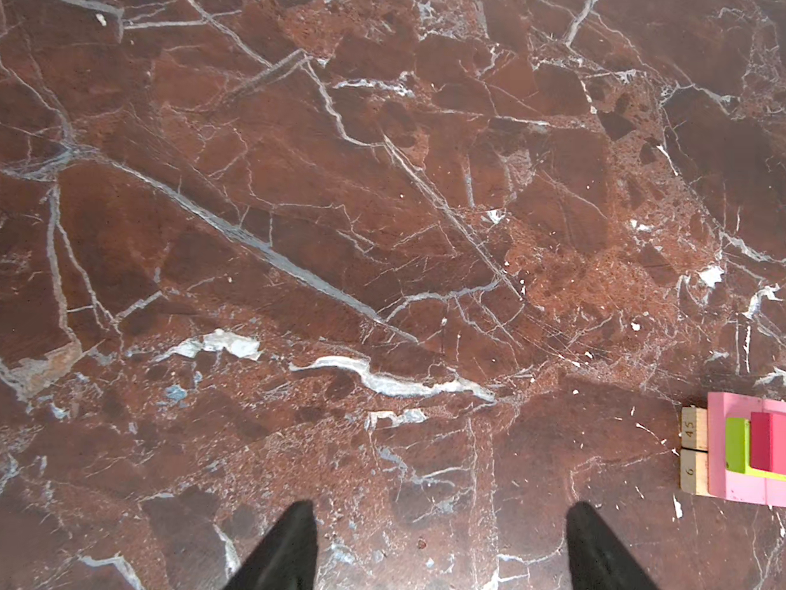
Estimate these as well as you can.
1. If a wipe transition reveals the image starting from the right edge, is the gripper revealed after or before the tan bars located at (692, 451)?
after
2. If you covered the half of the photo that does show the tan bars located at (692, 451), which half would stay visible, right or left?
left
3. Where would you grab the pink bars located at (764, 498), its left or right side, to pull it in toward the middle of the image?
left
